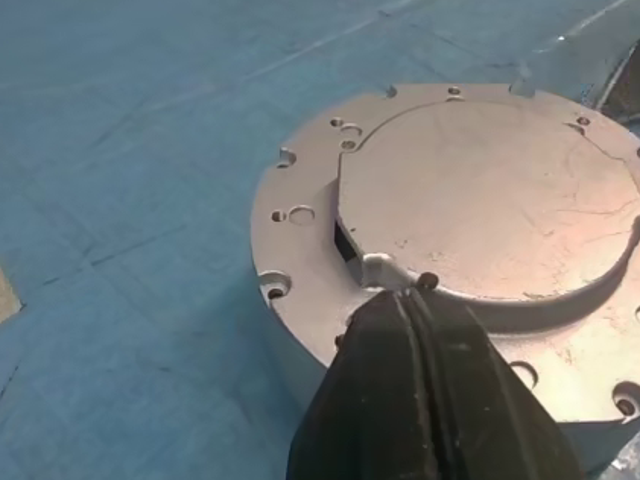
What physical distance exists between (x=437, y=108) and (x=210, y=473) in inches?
3.76

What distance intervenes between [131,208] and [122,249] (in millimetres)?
17

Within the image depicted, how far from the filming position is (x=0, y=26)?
0.863ft

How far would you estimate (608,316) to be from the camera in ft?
0.36

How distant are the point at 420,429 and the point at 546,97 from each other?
0.11m

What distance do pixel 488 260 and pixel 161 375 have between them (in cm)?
8.1

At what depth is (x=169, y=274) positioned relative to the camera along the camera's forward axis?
0.16 m

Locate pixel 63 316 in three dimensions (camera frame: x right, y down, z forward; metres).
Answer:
(-0.066, 0.020, 0.155)

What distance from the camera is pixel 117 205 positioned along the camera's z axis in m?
0.18

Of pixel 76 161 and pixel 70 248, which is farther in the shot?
pixel 76 161

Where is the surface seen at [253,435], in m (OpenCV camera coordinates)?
(-0.015, 0.043, 0.132)

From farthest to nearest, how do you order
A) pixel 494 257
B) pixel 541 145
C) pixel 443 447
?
pixel 541 145, pixel 494 257, pixel 443 447

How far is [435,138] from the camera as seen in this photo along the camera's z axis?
0.13 meters

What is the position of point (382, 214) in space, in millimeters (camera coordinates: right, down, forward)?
(12, -5, 117)

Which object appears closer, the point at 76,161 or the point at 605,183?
the point at 605,183

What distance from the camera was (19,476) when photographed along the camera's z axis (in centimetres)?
12.9

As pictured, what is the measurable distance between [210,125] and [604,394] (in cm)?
15.4

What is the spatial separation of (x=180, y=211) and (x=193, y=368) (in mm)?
55

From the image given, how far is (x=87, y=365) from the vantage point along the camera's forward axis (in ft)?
0.48

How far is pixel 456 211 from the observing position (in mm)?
117

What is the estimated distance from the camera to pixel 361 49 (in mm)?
245

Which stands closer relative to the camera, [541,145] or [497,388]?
[497,388]

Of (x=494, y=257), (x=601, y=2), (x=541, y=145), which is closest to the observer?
(x=494, y=257)
